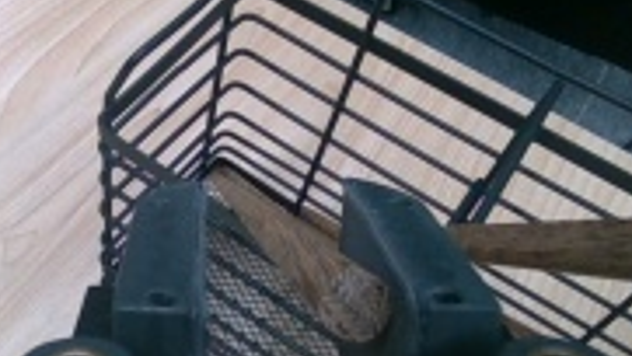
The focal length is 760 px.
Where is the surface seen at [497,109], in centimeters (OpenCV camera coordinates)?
(5.1, -2.0, 23.2)

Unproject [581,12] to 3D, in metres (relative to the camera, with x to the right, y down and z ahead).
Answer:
(0.358, -0.227, 1.117)

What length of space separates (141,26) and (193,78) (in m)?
0.047

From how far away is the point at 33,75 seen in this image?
1.205 feet

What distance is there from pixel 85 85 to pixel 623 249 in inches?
12.66

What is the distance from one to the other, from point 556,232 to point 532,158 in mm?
317

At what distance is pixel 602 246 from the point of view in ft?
0.310

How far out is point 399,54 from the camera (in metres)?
0.240

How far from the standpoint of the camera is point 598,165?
0.770 feet

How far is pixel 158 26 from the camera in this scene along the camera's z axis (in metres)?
0.409

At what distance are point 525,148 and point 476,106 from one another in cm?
3.3

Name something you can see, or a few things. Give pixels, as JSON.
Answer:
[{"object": "basket", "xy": [364, 113]}]

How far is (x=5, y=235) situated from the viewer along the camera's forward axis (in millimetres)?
311

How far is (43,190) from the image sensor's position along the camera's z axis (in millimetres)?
329

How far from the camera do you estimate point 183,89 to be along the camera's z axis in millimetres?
385
